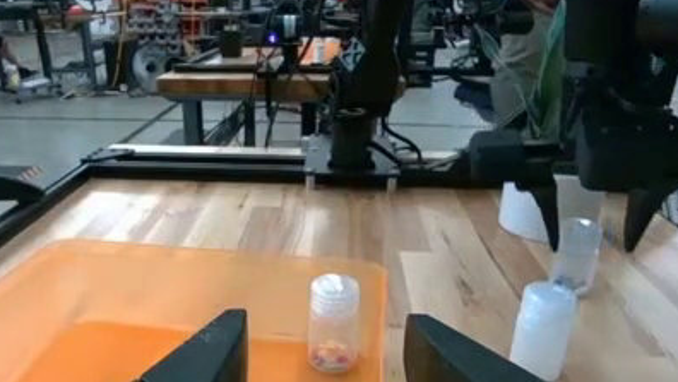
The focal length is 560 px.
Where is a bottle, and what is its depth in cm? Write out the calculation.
Position in the image: (334, 290)
Edge pixels: (333, 274), (333, 372)
Span in pixels = 372 - 274 = 98 px
Real span ≈ 6.7 cm
Depth = focal length * real span / span in pixels = 560 * 6.7 / 98 = 38.3 cm
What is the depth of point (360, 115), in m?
0.720
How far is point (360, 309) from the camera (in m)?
0.388
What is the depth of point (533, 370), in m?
0.373
